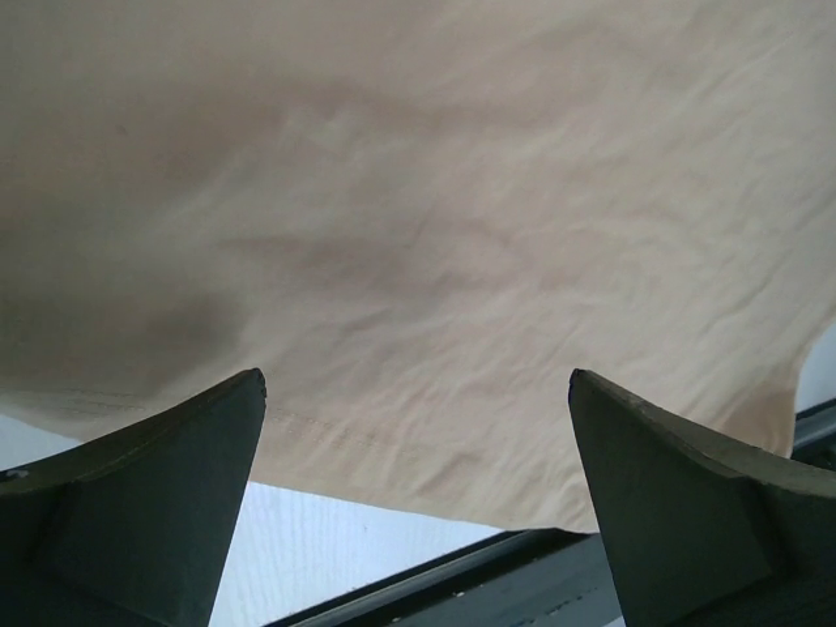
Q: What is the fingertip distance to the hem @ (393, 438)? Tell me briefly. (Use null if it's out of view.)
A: I'd put it at 7.0 centimeters.
